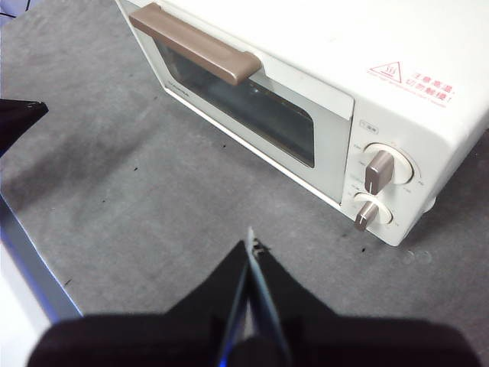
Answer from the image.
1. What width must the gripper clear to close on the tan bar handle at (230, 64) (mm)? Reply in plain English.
The real width of the tan bar handle at (230, 64) is roughly 25 millimeters.
